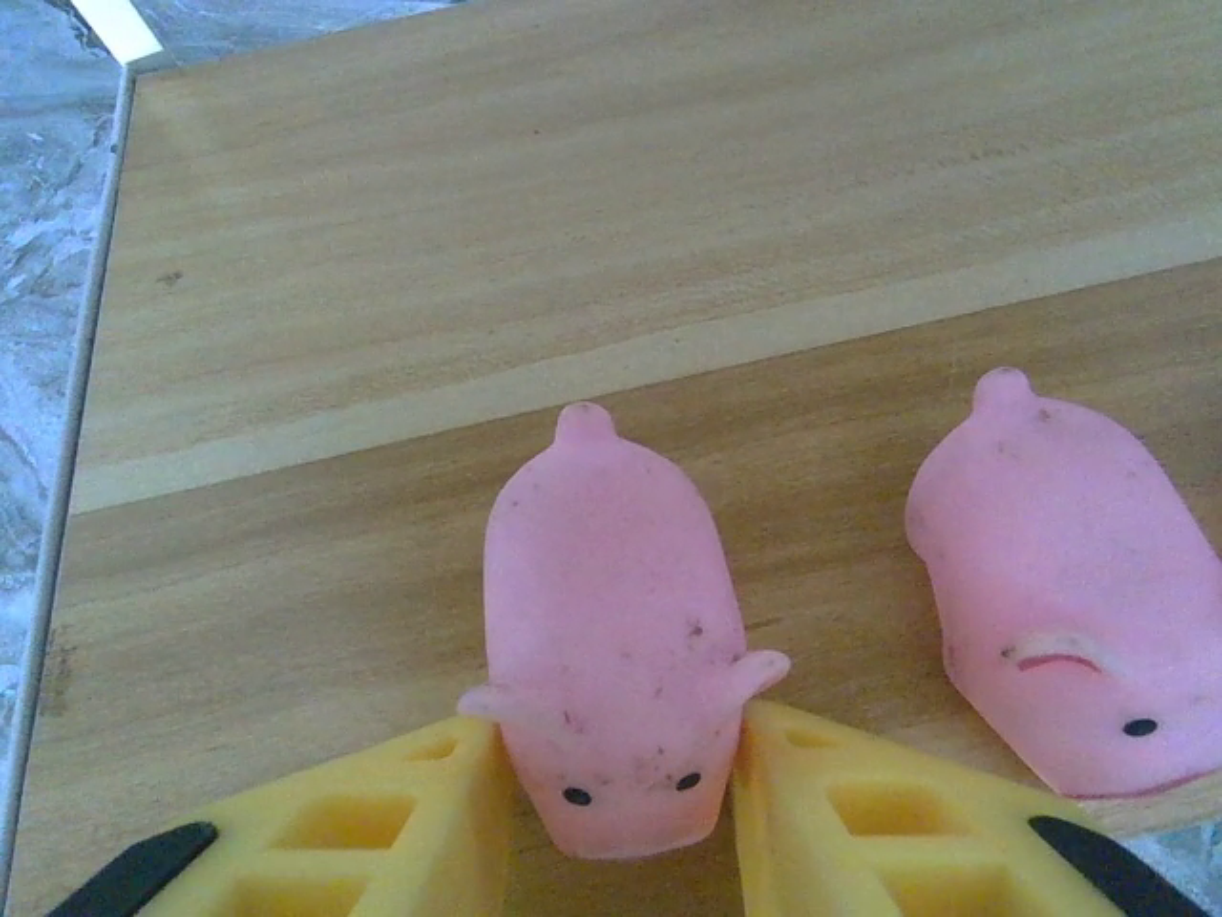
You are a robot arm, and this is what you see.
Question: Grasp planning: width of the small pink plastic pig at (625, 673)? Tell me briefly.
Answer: Around 30 mm, I'd say.

